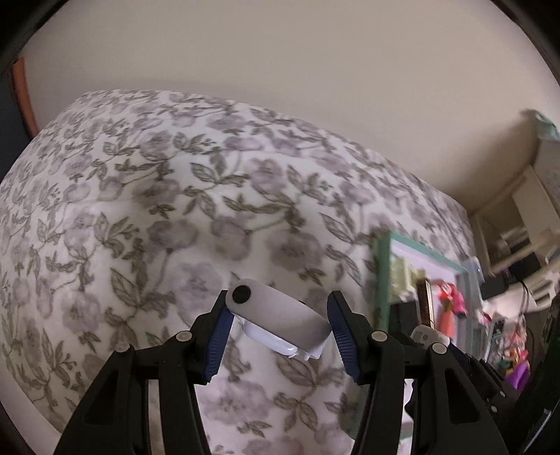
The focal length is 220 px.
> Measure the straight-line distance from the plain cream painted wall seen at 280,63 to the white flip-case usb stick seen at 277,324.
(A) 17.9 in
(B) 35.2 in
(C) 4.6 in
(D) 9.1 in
(A) 17.9 in
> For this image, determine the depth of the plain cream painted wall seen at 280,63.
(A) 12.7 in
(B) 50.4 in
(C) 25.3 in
(A) 12.7 in
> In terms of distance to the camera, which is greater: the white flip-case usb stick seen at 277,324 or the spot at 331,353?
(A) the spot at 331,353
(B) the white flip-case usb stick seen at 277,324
(A) the spot at 331,353
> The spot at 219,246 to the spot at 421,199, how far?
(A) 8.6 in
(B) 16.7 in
(B) 16.7 in
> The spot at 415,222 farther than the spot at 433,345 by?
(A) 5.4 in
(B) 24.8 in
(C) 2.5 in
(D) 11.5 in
(D) 11.5 in
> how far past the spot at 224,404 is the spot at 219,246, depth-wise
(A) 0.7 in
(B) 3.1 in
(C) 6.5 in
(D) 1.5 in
(B) 3.1 in
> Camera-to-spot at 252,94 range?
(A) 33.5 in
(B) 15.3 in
(B) 15.3 in
